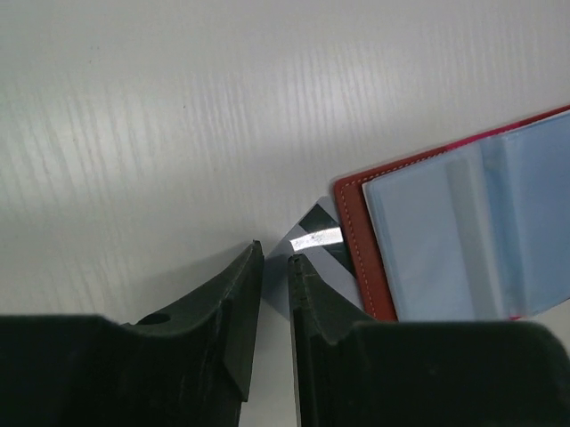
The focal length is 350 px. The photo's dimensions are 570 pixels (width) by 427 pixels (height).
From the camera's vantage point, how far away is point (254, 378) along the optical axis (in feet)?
0.53

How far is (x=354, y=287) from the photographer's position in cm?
16.5

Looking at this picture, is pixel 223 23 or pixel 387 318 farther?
pixel 387 318

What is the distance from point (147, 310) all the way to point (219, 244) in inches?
1.60

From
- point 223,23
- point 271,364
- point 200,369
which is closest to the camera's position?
point 200,369

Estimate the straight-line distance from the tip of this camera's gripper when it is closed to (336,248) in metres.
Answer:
0.03

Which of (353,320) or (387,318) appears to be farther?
(387,318)

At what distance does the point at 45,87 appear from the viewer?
0.413 ft

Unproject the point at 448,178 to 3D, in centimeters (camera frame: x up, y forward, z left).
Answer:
(1.8, 16.0, -7.4)

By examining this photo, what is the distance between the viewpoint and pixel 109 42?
128 millimetres

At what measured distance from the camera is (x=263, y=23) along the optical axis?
0.14 meters

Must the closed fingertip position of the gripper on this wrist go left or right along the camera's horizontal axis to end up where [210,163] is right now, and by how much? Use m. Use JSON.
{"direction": "left", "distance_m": 0.025}

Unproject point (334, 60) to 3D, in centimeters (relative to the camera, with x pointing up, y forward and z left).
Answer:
(6.7, 14.8, -2.0)

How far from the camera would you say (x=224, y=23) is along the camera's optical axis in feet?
0.45

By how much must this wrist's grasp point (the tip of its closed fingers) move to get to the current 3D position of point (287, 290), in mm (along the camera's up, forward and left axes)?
(-14, 9, -6)

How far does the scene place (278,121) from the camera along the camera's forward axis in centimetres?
14.6

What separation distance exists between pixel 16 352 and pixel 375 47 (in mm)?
160

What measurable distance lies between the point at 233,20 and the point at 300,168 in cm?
6.5

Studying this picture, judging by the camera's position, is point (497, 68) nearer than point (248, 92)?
No

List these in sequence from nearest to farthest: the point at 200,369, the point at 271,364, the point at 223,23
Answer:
1. the point at 200,369
2. the point at 223,23
3. the point at 271,364

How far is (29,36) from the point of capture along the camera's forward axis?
0.12 m

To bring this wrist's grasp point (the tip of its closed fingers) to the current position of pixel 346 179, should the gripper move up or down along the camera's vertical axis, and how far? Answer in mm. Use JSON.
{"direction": "up", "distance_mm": 36}

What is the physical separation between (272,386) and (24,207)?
0.13 meters

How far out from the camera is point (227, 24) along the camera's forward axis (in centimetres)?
13.6

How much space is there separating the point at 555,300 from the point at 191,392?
0.671 feet

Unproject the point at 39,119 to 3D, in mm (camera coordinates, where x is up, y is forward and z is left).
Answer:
(36, 127, 91)

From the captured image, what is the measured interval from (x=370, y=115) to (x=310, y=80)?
0.03 meters
